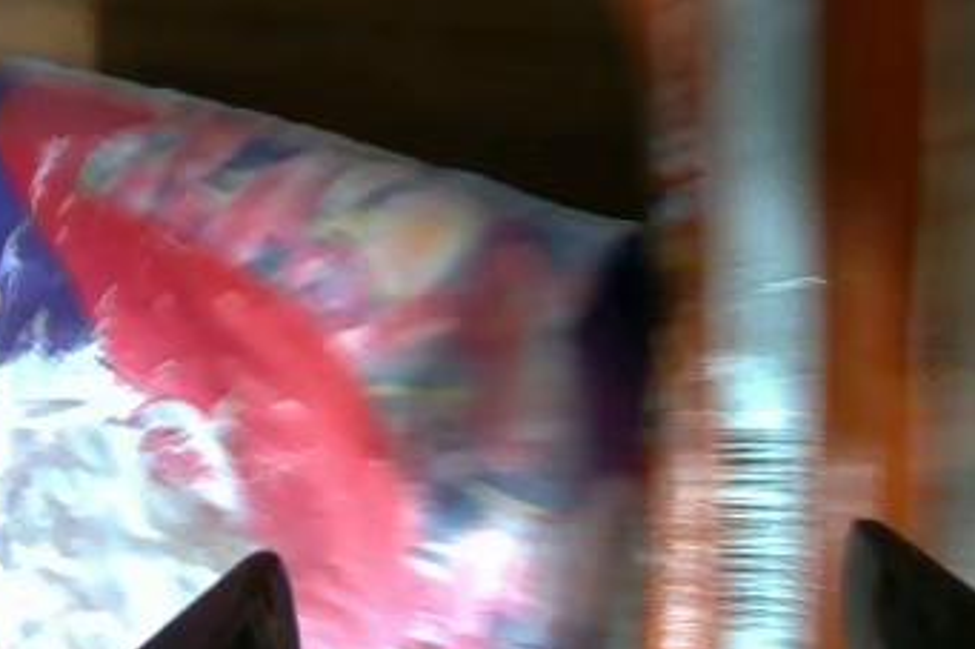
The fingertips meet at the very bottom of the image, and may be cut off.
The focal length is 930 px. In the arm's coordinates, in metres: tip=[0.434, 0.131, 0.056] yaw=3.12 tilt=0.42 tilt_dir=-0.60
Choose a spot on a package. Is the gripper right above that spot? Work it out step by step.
Package: at (238, 338)
Going straight down, the gripper lands at: (595, 543)
Gap right in the image ≈ -0.041 m
Gap up in the image ≈ 0.024 m
Image right, in the arm's axes = (cos(yaw), sin(yaw)) = (cos(3.12), sin(3.12)) = (-1.000, 0.022)
Image up, in the arm's axes = (-sin(yaw), cos(yaw)) = (-0.022, -1.000)
Move = gap right * image right + gap up * image up = -0.041 * (-1.000, 0.022) + 0.024 * (-0.022, -1.000) = (0.040, -0.025) m
New position = tip + move = (0.434, 0.131) + (0.040, -0.025) = (0.474, 0.106) m
Length of the move = sqrt(0.040^2 + (-0.025)^2) = 0.047 m
Lined up (within 0.02 m)? 0.047 >= 0.02, so no
